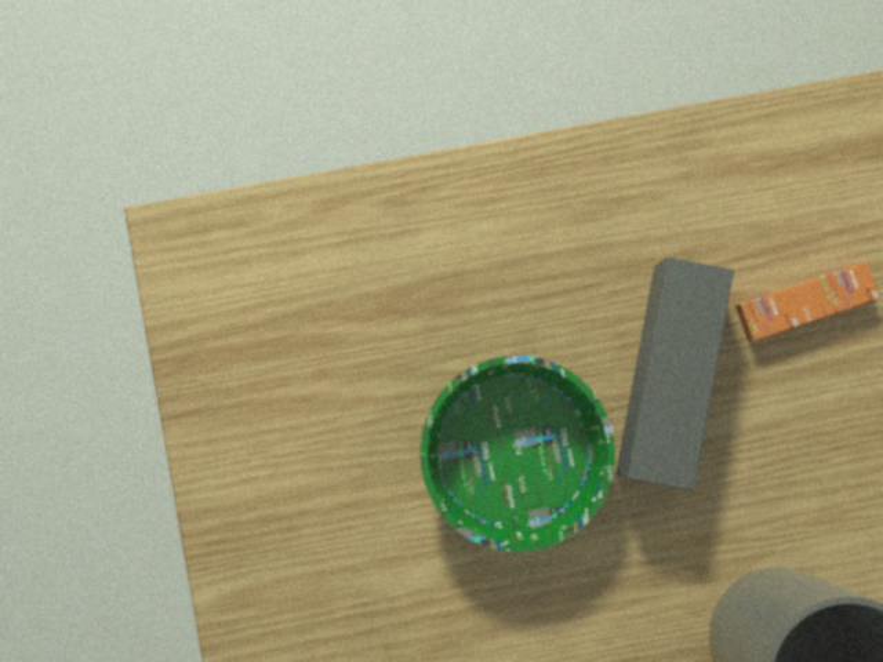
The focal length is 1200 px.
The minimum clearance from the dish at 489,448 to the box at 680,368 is 0.008 meters.
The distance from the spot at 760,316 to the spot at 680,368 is 0.076 meters.
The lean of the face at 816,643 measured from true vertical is 90°.
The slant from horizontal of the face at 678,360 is 0°.
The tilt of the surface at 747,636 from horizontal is 89°.
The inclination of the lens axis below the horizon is 86°.
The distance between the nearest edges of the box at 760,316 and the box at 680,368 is 0.015 meters.
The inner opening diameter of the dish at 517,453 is 0.111 meters.
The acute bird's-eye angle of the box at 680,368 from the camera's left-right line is 79°.
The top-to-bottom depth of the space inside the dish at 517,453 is 0.037 meters.
